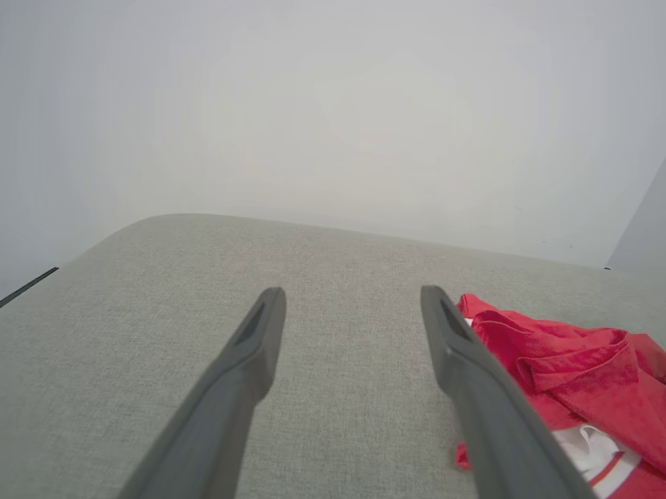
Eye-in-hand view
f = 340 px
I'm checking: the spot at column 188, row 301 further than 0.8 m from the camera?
No.
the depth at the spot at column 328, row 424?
0.232 m.
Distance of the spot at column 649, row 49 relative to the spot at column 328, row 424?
0.791 m.
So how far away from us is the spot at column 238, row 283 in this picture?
0.365 m.
